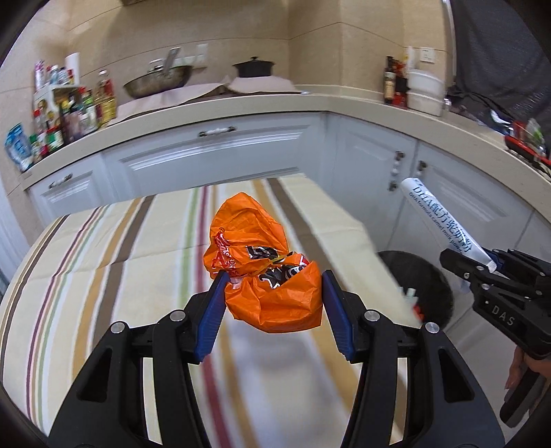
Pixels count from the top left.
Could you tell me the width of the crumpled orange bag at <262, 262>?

approx. 1.9 inches

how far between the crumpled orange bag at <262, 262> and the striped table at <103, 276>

approx. 11.1 inches

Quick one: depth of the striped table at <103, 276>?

approx. 9.1 inches

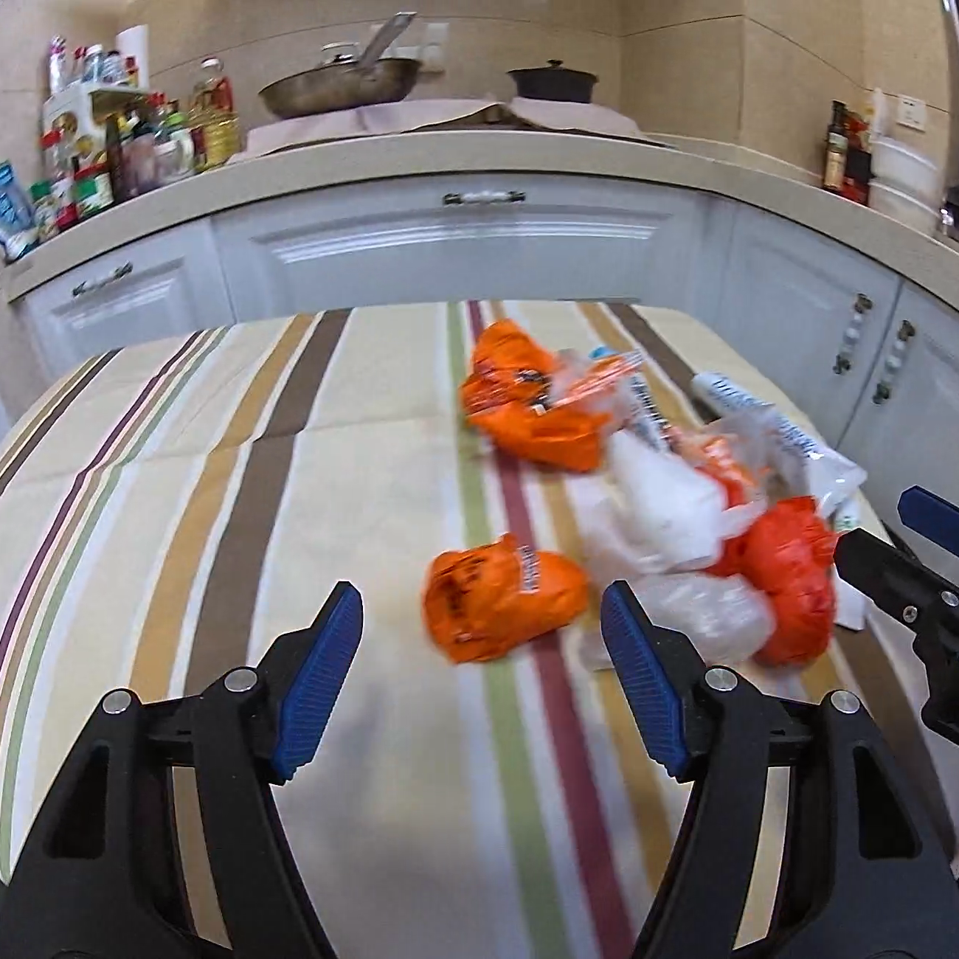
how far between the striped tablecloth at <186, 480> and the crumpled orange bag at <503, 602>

approx. 8.4 inches

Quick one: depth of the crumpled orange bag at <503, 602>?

approx. 5.7 inches

